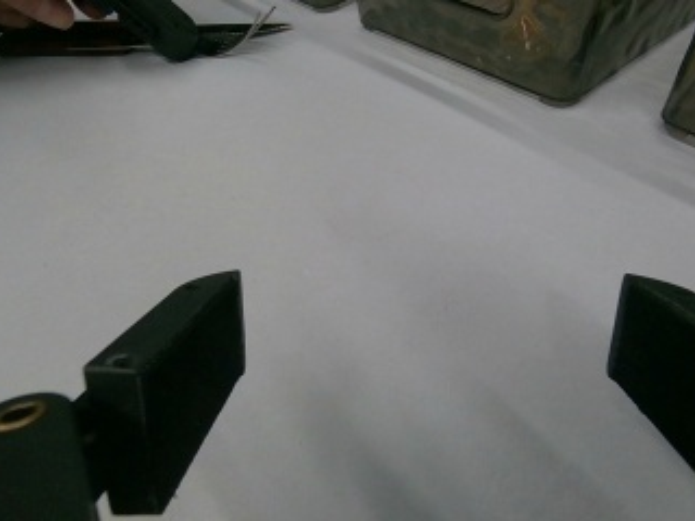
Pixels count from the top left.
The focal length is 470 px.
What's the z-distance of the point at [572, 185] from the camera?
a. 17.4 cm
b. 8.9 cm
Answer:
a
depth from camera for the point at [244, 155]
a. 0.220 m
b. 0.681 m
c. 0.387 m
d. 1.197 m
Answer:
a
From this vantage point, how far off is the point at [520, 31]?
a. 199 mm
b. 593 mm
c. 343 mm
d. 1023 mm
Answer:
a
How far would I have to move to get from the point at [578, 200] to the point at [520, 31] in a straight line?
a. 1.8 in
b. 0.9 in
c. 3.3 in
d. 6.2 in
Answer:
c
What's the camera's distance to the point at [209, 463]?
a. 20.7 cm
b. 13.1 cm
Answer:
b
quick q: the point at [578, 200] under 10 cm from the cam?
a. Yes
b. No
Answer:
b
